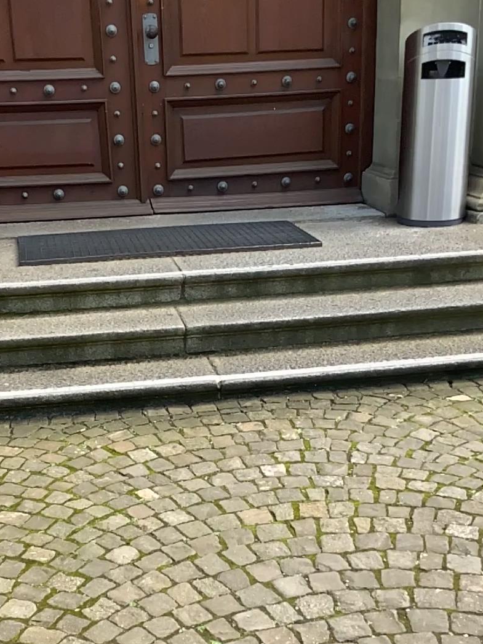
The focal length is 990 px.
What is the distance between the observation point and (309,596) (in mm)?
2590

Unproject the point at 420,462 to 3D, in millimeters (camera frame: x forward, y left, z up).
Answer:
(3387, -616, -483)

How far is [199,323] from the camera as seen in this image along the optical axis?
4346mm

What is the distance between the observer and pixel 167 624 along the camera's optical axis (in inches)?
97.0

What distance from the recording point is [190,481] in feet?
10.8

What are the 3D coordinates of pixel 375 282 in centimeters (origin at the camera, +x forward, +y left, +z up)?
(470, -63, 18)

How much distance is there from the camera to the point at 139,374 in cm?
405

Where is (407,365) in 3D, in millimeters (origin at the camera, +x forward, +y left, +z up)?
(4114, -685, -183)

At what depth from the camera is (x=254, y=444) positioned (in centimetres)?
357

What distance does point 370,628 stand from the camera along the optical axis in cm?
244

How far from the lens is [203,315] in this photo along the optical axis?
4396 mm

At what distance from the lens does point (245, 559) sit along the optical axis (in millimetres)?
2777
